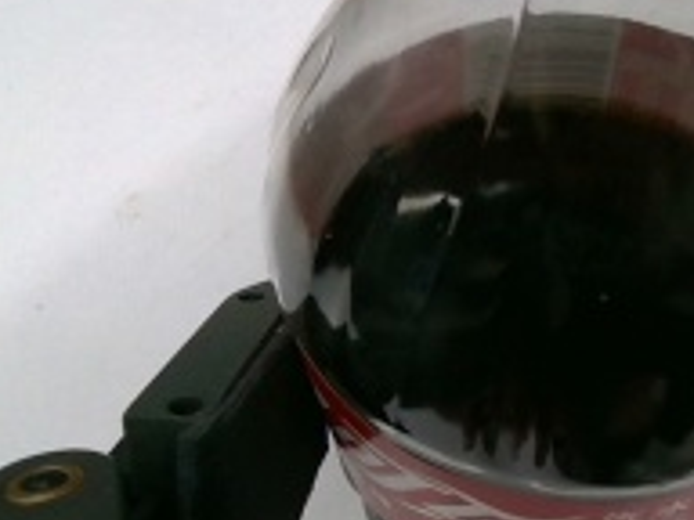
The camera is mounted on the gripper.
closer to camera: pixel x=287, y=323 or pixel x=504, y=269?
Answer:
pixel x=504, y=269
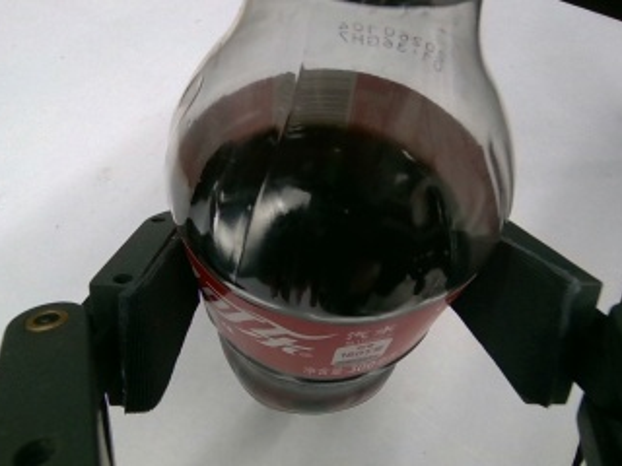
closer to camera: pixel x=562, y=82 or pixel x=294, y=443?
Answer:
pixel x=294, y=443
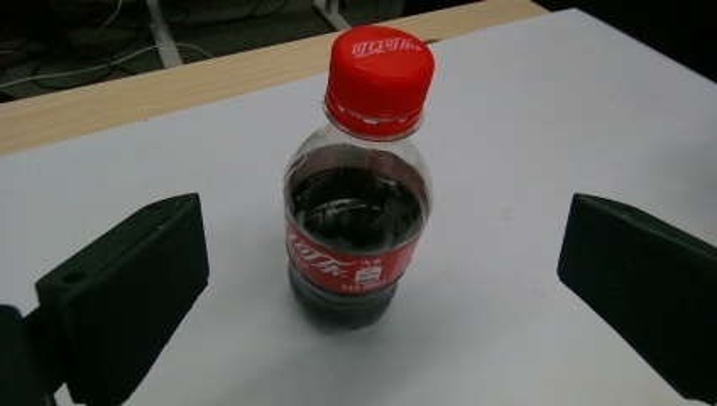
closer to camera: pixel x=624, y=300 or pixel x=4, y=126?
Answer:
pixel x=624, y=300
